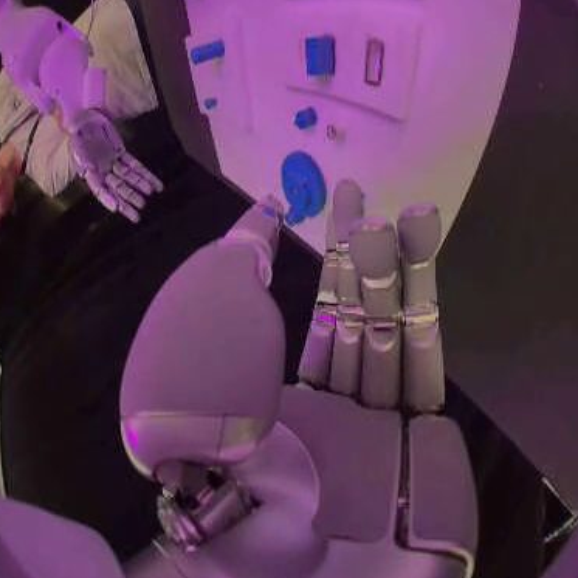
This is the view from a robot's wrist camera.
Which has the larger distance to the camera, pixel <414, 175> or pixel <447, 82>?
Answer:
pixel <414, 175>
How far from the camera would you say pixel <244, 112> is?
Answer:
228 millimetres
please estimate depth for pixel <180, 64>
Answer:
279 millimetres
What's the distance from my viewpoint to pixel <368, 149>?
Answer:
147 millimetres
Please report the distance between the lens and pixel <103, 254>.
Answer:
820 millimetres
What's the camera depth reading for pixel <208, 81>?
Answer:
233 millimetres
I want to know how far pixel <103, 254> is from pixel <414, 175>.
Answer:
1254 millimetres
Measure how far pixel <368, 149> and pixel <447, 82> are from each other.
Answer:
76 millimetres
